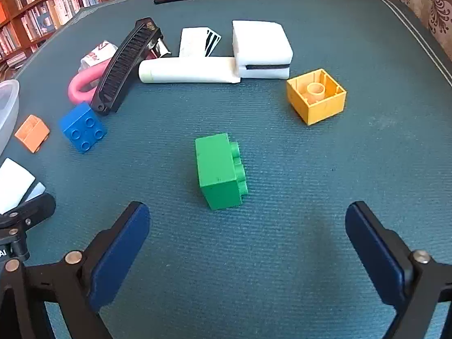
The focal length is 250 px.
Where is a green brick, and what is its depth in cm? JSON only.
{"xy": [220, 171], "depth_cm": 12.7}
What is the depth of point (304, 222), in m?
0.134
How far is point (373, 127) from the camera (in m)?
0.171
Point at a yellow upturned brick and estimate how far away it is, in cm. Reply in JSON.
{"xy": [316, 95], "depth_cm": 17.0}
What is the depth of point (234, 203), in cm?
14.2
